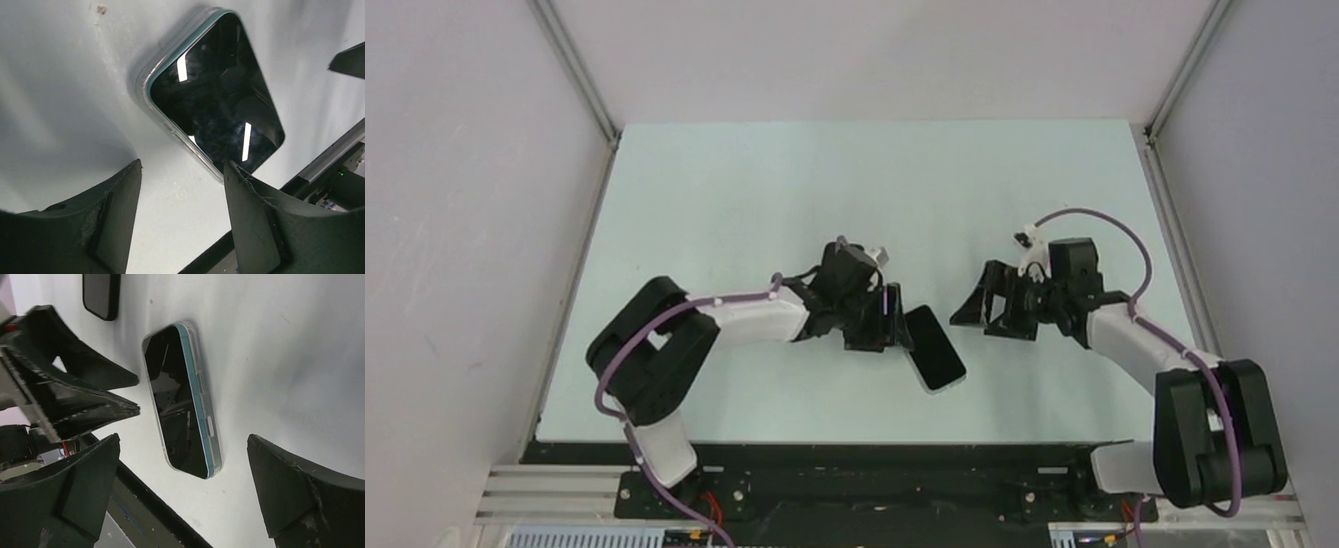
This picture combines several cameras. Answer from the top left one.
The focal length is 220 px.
Query: Tell me how far the end effector's fingertips are from the phone case at pixel <149, 74>.
[a] 12.7 centimeters
[b] 6.1 centimeters
[c] 54.4 centimeters
[d] 26.3 centimeters
Result: b
